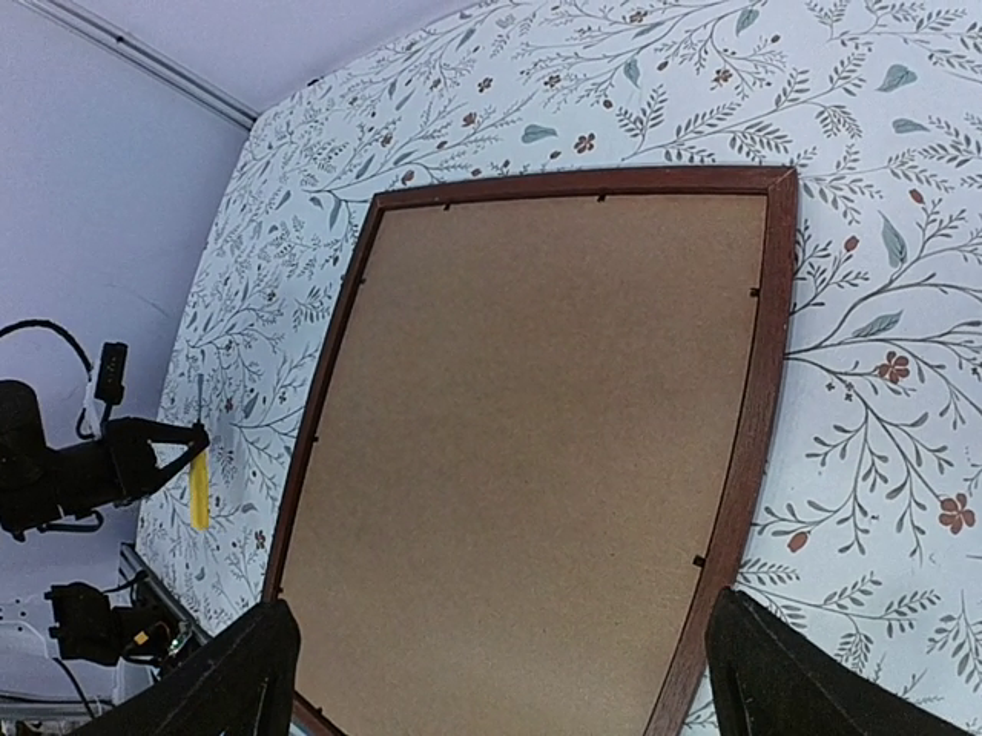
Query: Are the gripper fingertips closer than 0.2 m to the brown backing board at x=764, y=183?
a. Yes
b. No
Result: b
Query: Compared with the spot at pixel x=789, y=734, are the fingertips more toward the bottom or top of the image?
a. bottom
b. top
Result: b
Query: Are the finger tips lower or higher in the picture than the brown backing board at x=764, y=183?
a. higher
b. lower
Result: b
